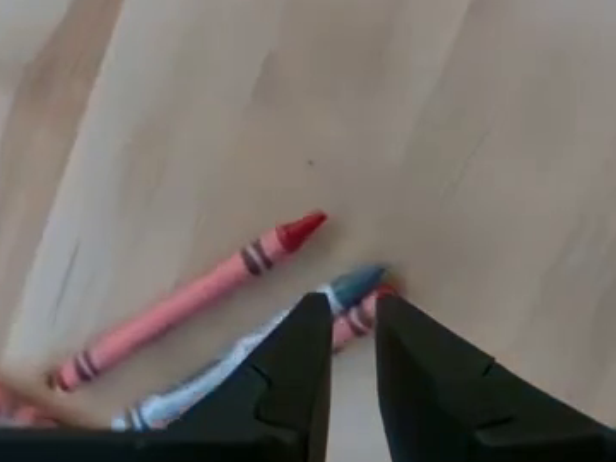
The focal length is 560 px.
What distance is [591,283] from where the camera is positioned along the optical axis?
0.142m

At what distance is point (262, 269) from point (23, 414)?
89mm

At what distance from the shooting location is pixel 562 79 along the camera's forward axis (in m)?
0.136

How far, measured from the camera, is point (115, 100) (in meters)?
0.155

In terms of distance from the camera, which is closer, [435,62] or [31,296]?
[435,62]

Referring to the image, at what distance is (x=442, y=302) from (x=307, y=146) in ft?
0.181

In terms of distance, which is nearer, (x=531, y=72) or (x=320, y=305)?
(x=320, y=305)

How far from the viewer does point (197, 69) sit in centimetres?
15.0

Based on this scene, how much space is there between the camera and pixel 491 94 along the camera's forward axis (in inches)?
5.49

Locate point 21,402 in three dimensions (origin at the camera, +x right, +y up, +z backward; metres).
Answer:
(-0.090, -0.054, -0.172)

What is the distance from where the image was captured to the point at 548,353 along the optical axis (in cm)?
14.5

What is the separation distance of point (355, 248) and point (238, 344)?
0.043 metres

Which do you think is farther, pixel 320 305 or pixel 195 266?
pixel 195 266

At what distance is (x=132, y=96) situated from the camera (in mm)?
154

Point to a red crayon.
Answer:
(192, 298)

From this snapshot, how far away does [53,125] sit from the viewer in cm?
15.9

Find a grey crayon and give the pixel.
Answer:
(211, 379)

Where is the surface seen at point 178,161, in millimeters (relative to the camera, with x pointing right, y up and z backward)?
(-36, 19, -155)
